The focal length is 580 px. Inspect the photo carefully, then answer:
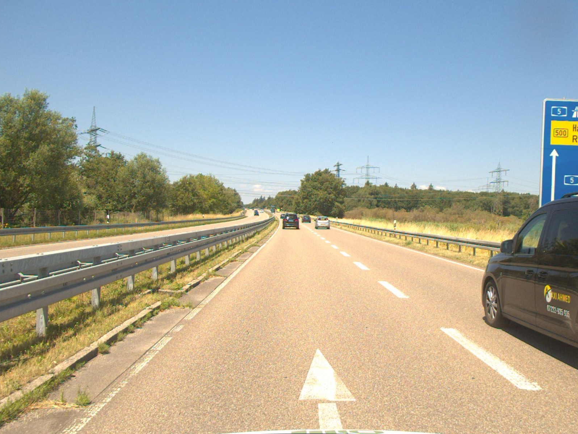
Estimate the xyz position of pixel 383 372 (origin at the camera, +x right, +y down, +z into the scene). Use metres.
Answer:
(0.93, 1.45, 5.70)

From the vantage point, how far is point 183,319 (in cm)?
858

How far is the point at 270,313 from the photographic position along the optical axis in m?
9.08

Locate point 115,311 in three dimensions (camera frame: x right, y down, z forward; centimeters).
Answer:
(-251, 130, 853)

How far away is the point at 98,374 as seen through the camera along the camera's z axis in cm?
555

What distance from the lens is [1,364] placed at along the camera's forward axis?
18.5 ft

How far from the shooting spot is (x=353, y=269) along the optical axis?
650 inches

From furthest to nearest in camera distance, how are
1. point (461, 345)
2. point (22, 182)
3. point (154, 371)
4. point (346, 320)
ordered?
point (22, 182) → point (346, 320) → point (461, 345) → point (154, 371)

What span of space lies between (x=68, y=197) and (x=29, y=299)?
57.0m

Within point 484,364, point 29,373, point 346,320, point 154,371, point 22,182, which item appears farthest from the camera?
point 22,182

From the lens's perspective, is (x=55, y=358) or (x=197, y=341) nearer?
(x=55, y=358)

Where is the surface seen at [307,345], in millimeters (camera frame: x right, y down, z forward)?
(225, 1439, 6874)

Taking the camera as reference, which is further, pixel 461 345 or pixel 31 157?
pixel 31 157

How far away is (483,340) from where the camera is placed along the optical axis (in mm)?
7218

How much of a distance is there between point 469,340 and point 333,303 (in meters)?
3.22

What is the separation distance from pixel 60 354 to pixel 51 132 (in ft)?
161

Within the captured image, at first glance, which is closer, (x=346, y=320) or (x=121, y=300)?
(x=346, y=320)

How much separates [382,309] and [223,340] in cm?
338

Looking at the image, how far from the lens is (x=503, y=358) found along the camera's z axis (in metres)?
6.25

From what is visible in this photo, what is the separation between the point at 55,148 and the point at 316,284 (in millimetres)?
44578

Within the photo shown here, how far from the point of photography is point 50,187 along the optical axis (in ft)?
163

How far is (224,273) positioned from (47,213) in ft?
159

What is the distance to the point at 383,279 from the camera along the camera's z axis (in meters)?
14.2
